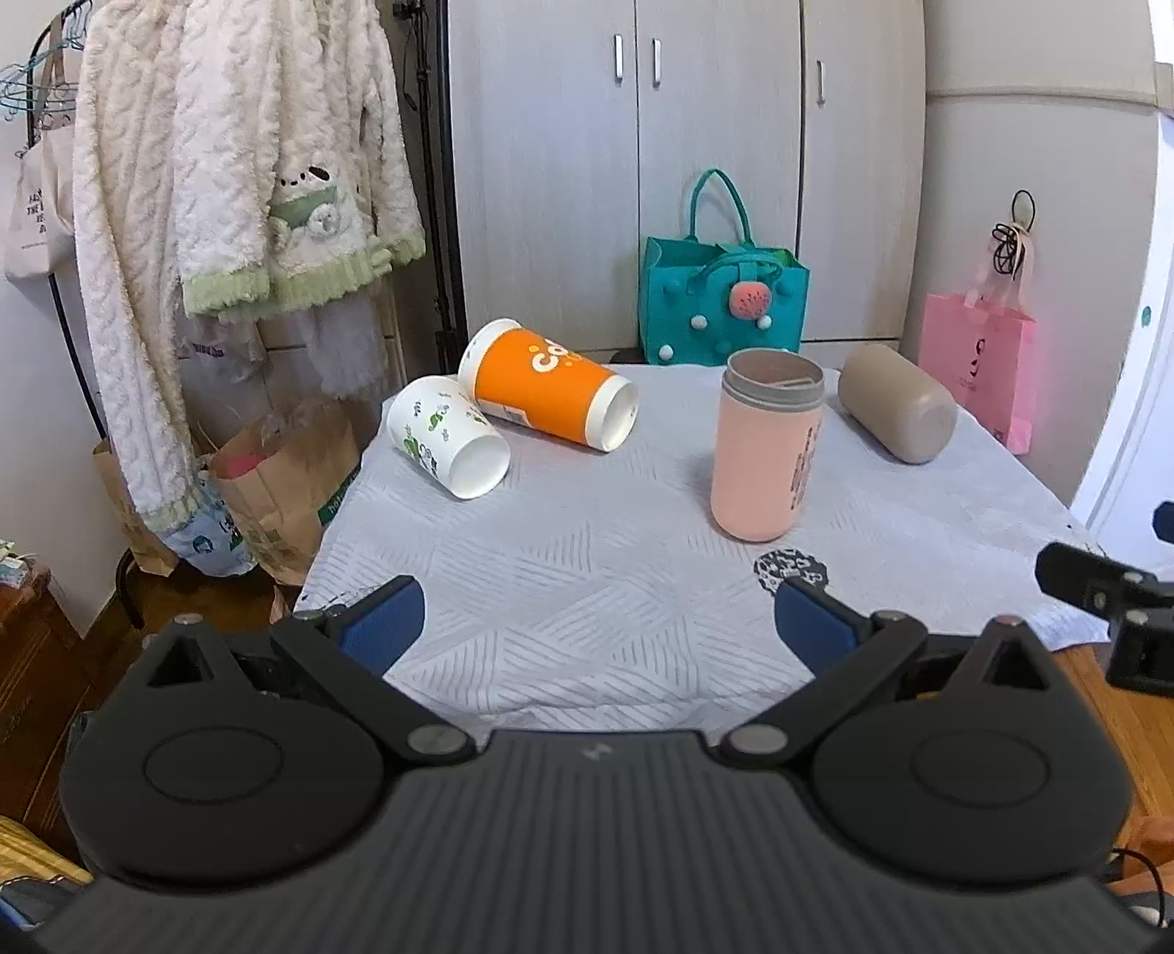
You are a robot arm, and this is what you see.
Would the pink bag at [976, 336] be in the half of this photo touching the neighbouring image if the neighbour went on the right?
Yes.
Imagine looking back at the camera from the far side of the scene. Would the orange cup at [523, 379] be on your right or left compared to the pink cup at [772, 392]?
Right.
